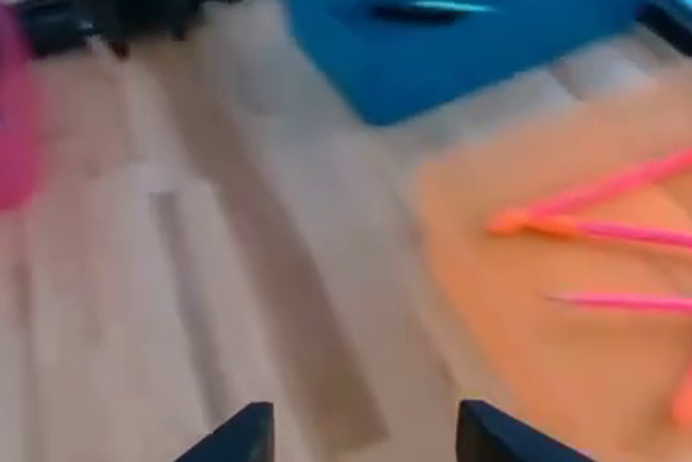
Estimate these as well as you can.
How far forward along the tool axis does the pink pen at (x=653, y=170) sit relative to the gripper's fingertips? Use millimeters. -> The pink pen at (x=653, y=170): 303 mm.
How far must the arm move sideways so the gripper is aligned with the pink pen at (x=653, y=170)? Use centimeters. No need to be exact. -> Estimate: 20 cm to the right.
